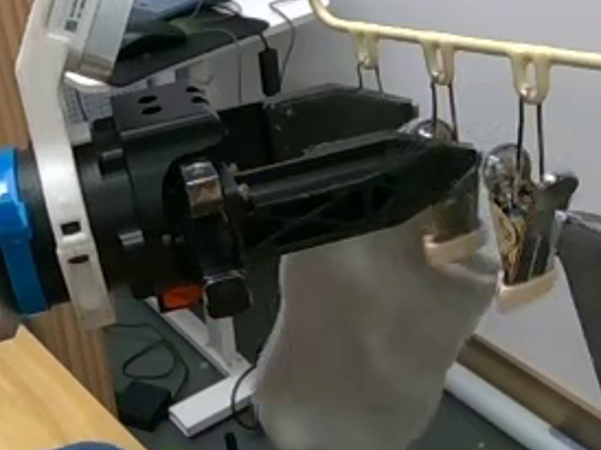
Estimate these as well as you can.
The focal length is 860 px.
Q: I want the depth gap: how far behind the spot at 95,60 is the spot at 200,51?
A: 84.2cm
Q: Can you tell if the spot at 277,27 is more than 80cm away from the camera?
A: yes
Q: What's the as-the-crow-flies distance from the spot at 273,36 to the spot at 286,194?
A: 92.1cm
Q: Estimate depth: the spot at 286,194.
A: 23.8cm
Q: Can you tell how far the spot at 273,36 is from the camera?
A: 112.5cm
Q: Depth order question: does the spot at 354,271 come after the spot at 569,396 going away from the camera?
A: no
